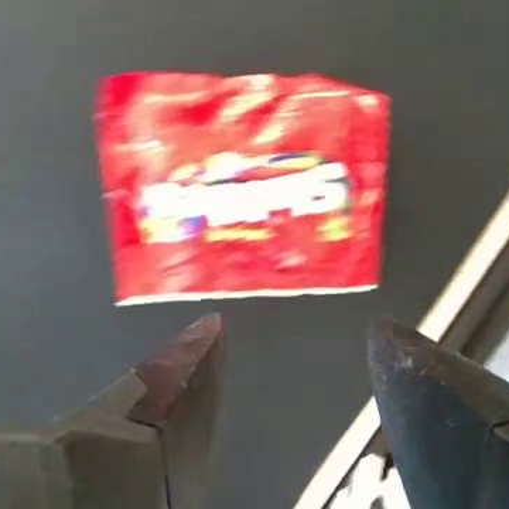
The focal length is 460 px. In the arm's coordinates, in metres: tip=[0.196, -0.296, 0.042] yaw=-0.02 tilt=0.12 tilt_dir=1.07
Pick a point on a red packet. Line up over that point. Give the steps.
Red packet: pixel (245, 187)
Going straight down, the gripper lands at: (284, 285)
Offset right in the picture ≈ -0.013 m
Offset up in the picture ≈ 0.032 m
Picture right, in the arm's axes = (cos(yaw), sin(yaw)) = (cos(-0.02), sin(-0.02)) = (1.000, -0.020)
Picture up, in the arm's axes = (-sin(yaw), cos(yaw)) = (0.020, 1.000)
Move = offset right × picture right + offset up × picture up = -0.013 × (1.000, -0.020) + 0.032 × (0.020, 1.000) = (-0.012, 0.032) m
New position = tip + move = (0.196, -0.296) + (-0.012, 0.032) = (0.184, -0.264) m
Length of the move = √((-0.012)² + 0.032²) = 0.034 m
Already lined up (within 0.02 m)? 0.034 ≥ 0.02, so no
